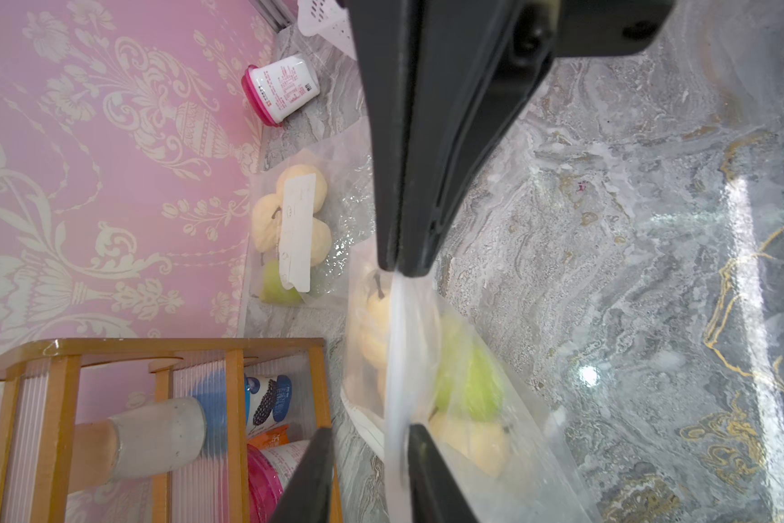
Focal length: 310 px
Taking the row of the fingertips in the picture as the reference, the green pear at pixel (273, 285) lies above it.
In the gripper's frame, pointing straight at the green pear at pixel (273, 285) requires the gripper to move down.
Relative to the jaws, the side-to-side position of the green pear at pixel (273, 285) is 14 cm to the left.
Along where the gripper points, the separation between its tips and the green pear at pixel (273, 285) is 31 cm.
